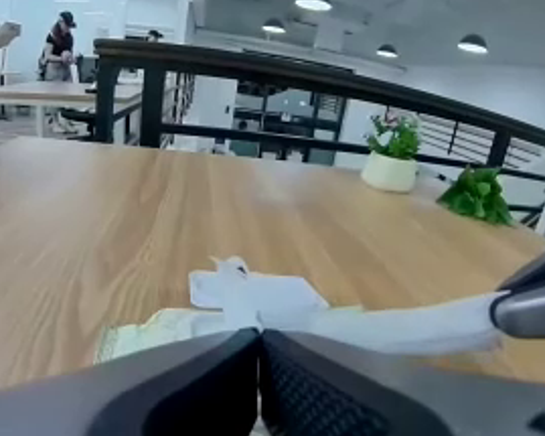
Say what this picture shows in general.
It shows a gripper's view of white, cloth-like material on a wooden table in a bright, open indoor space.
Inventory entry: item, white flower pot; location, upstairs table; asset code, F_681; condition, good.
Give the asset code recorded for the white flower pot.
The asset code is F_681.
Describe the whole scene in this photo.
A wrist or gripper camera looks across a light wooden tabletop, with dark gripper parts at the bottom and right edges and soft white material in front of them. A white pot of flowers and a bunch of green leaves sit toward the back of the table, near a black railing. Beyond it is a bright indoor space with ceiling lamps, another table and a person in a dark cap.
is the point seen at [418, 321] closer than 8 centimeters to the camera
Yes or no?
no
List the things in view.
In view are a wooden table, white cloth-like material, a potted flowering plant, green leaves, a black railing, ceiling lamps, a person in a cap and parts of a gripper.
